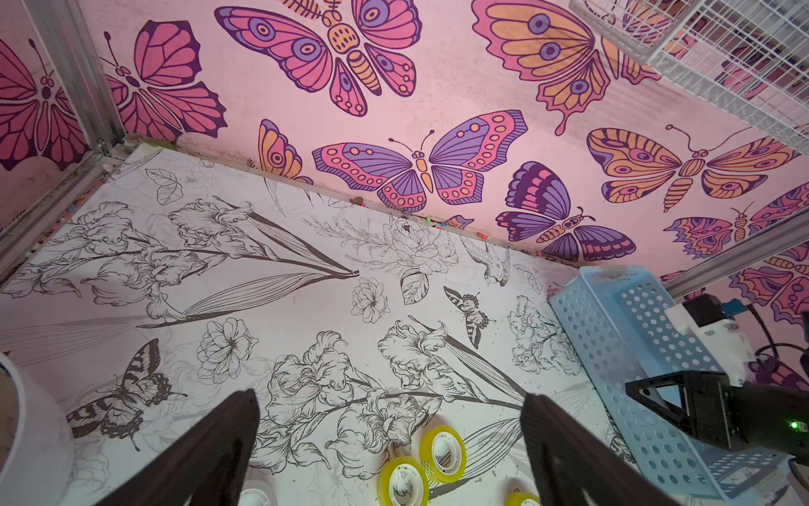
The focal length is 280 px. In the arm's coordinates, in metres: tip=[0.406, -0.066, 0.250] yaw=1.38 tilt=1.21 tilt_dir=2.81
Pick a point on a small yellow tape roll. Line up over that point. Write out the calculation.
Small yellow tape roll: at (442, 452)
Where the gripper would land: (303, 474)
Error right in the image ≈ 0.148 m
Error up in the image ≈ 0.021 m
Image right, in the arm's axes = (cos(yaw), sin(yaw)) = (cos(1.38), sin(1.38)) = (0.190, 0.982)
Image up, in the arm's axes = (-sin(yaw), cos(yaw)) = (-0.982, 0.190)
Move = error right * image right + error up * image up = 0.148 * (0.190, 0.982) + 0.021 * (-0.982, 0.190) = (0.007, 0.149) m
Goal = tip + move = (0.406, -0.066) + (0.007, 0.149) = (0.413, 0.083) m
Length of the move = sqrt(0.007^2 + 0.149^2) = 0.149 m
Already lined up (within 0.02 m)? 0.149 >= 0.02, so no
